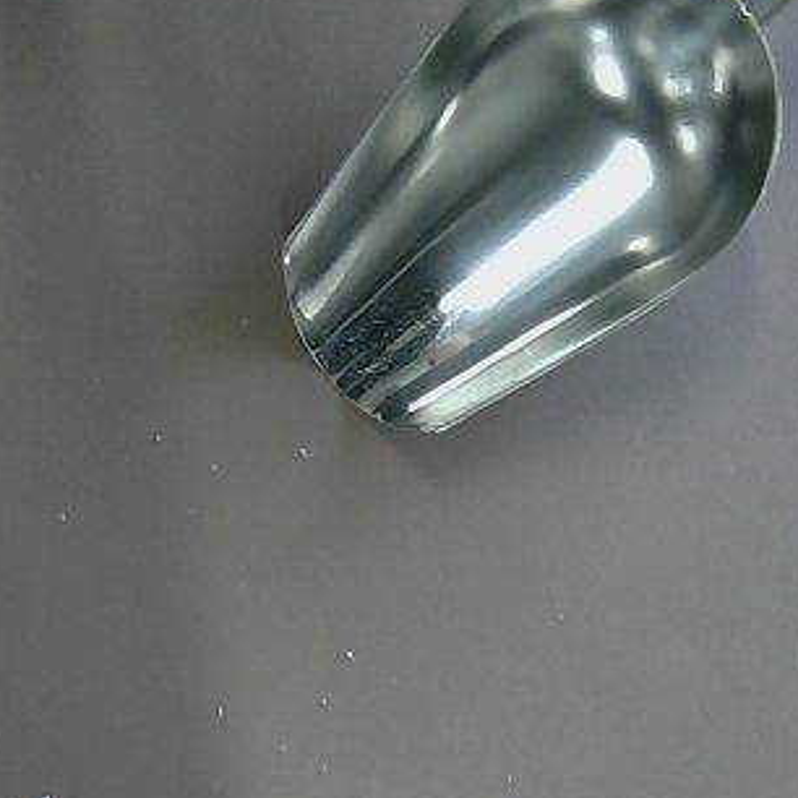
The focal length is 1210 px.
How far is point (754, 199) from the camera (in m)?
0.33
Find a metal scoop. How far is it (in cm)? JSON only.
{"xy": [541, 178], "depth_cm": 33.4}
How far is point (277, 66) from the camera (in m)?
0.36
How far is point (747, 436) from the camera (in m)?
0.37
